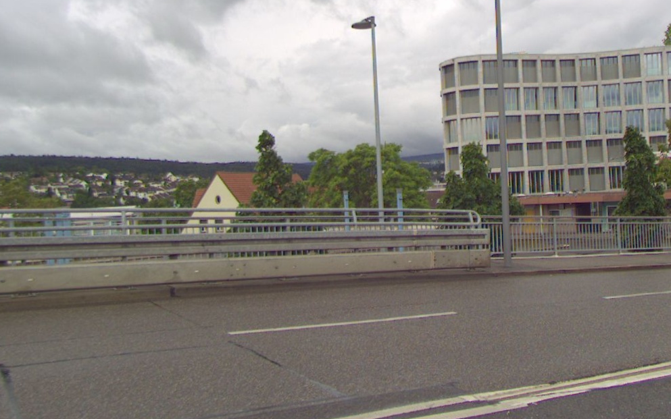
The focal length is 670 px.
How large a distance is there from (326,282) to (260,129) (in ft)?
14.9

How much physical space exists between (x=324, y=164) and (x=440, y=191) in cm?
4776

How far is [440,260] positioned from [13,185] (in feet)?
179

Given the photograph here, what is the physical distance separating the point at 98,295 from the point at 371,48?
364 inches

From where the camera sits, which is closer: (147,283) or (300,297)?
(147,283)

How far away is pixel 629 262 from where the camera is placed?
49.4 feet

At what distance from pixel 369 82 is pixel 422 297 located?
8071mm

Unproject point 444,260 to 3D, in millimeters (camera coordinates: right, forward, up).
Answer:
(2149, 12883, -957)

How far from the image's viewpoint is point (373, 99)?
16.4m

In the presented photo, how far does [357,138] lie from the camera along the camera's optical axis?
6253 centimetres

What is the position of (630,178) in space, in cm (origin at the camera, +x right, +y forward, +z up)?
(907, 1986, 92)

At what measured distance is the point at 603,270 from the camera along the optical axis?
13.2m

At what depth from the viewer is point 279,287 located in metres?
10.9

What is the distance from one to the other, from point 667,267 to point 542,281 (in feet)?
14.4

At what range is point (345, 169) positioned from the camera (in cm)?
6267

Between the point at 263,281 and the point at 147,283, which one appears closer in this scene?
the point at 147,283

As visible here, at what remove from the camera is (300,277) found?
11327 mm

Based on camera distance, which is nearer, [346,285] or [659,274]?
[346,285]

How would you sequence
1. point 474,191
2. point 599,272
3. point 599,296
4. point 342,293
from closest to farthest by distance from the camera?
1. point 599,296
2. point 342,293
3. point 599,272
4. point 474,191

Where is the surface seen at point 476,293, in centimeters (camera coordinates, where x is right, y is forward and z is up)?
(216, 1009, -123)

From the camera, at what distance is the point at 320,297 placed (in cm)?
1187

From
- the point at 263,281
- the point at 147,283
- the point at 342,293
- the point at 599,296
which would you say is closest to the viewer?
the point at 599,296

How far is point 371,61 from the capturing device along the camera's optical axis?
1638cm
